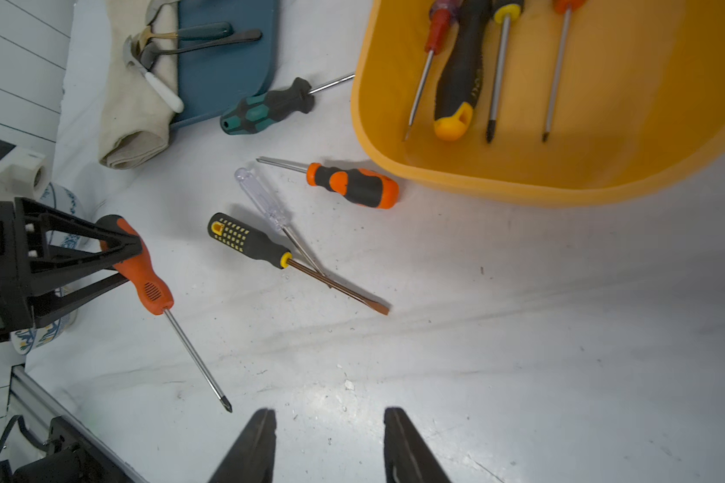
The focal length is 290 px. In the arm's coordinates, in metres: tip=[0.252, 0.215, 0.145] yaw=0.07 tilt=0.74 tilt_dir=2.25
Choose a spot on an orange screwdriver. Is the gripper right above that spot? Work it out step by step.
Orange screwdriver: pixel (150, 286)
Where the gripper would land: (413, 355)
Error right in the picture: about -0.196 m
Error up in the picture: about 0.045 m
Picture right, in the arm's axes = (cos(yaw), sin(yaw)) = (cos(0.07), sin(0.07)) = (0.998, 0.070)
Picture up, in the arm's axes = (-sin(yaw), cos(yaw)) = (-0.070, 0.998)
Move = error right * picture right + error up * picture up = -0.196 * (0.998, 0.070) + 0.045 * (-0.070, 0.998) = (-0.199, 0.031) m
New position = tip + move = (0.252, 0.215) + (-0.199, 0.031) = (0.053, 0.246) m
Length of the move = sqrt((-0.199)^2 + 0.031^2) = 0.201 m
Lined up (within 0.02 m)? 0.201 >= 0.02, so no
